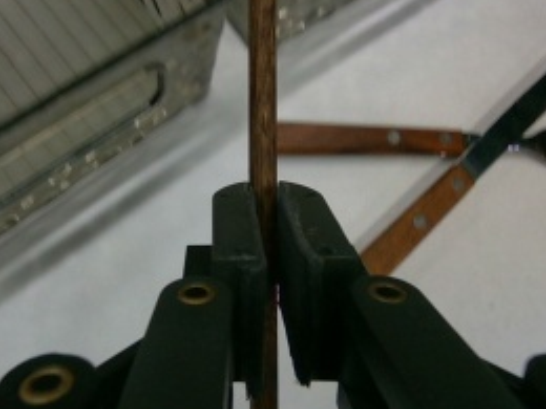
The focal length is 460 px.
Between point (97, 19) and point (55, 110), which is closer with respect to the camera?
point (55, 110)

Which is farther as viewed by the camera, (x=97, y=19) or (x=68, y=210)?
(x=97, y=19)

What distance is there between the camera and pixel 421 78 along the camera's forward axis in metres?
0.246

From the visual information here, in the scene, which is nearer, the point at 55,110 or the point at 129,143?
the point at 55,110

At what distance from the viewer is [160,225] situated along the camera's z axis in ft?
0.655

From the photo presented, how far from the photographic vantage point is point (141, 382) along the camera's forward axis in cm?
5.2

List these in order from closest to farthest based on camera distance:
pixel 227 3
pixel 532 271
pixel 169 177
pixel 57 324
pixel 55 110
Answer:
pixel 55 110, pixel 227 3, pixel 57 324, pixel 169 177, pixel 532 271

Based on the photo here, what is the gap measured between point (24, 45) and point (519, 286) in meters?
0.262

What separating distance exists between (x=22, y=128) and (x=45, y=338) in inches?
3.79

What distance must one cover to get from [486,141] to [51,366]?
22.8 cm

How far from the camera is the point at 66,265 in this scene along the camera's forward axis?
187 millimetres

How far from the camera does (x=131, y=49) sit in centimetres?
13.4

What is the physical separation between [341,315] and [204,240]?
0.446ft

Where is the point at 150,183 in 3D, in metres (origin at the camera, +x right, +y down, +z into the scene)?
(-0.056, -0.010, 0.203)

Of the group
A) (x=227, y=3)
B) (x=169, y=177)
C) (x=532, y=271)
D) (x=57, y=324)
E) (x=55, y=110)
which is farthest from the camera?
(x=532, y=271)

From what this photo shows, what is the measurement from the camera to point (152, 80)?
0.158 metres

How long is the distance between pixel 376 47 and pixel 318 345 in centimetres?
20.8

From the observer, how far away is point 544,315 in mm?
228

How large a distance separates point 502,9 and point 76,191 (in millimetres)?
253

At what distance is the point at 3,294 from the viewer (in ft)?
0.586

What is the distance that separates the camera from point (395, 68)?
24.5 cm

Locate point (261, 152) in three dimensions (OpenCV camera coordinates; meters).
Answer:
(-0.003, -0.011, 0.092)

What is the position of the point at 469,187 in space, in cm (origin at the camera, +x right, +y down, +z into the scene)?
(9.2, -0.8, 22.6)
